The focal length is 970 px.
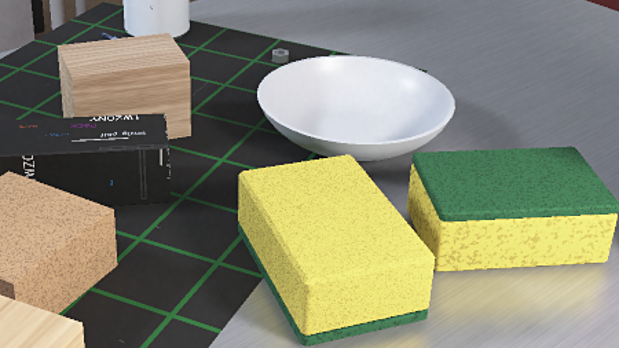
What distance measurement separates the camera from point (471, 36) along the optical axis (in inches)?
32.29

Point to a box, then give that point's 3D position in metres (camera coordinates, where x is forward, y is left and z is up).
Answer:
(11,248), at (0.469, 0.144, -0.036)

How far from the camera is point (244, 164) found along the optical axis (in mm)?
620

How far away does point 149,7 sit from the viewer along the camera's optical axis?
758 millimetres

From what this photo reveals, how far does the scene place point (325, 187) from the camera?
1.720 ft

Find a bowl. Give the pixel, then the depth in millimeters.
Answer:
(355,106), 687 millimeters

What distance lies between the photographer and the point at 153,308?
0.49 m

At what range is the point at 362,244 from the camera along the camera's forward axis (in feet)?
1.58

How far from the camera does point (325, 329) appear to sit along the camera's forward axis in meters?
0.47

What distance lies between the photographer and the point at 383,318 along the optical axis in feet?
1.58
